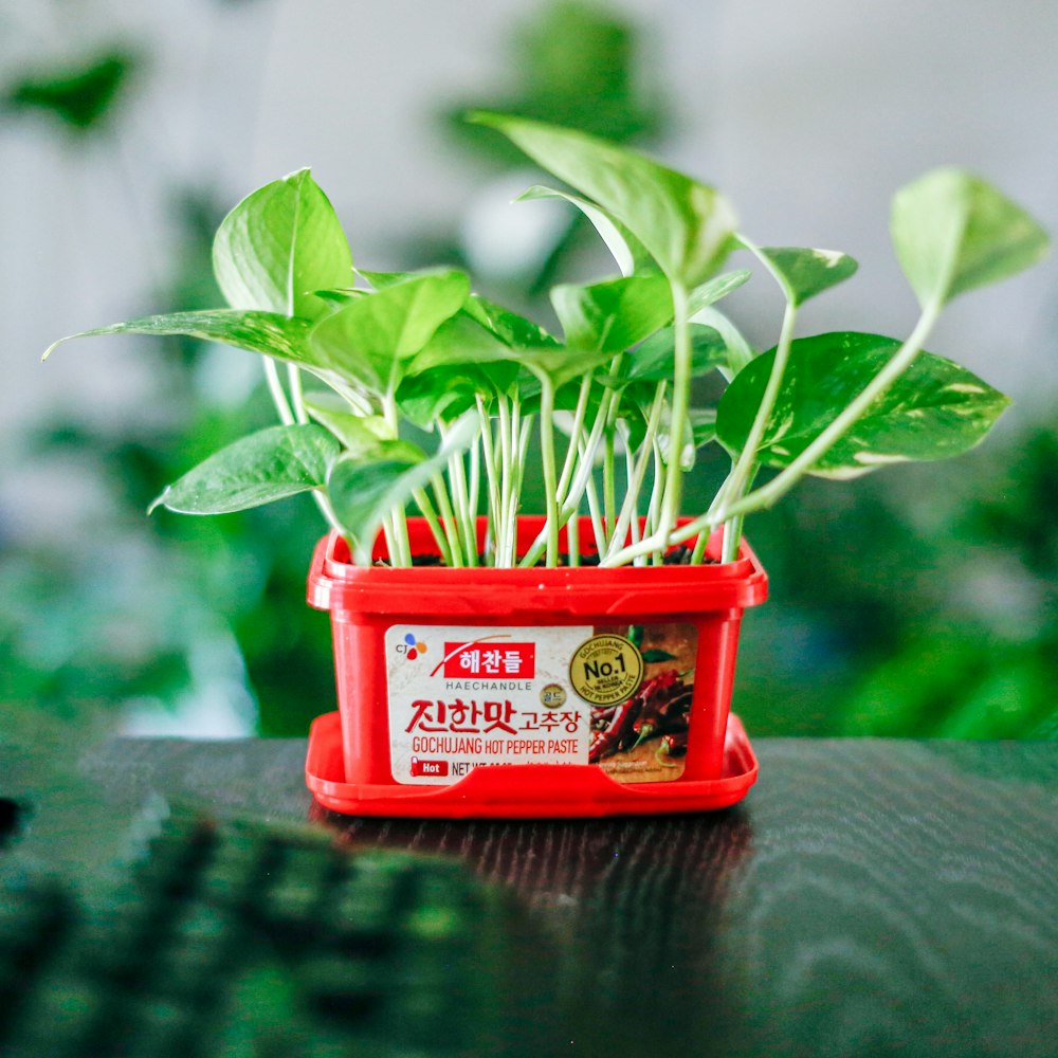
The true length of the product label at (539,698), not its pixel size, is 89 mm.
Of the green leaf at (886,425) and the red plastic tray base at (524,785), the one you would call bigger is the red plastic tray base.
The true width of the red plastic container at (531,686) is 117 mm.
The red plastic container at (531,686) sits 438 mm from the camera.
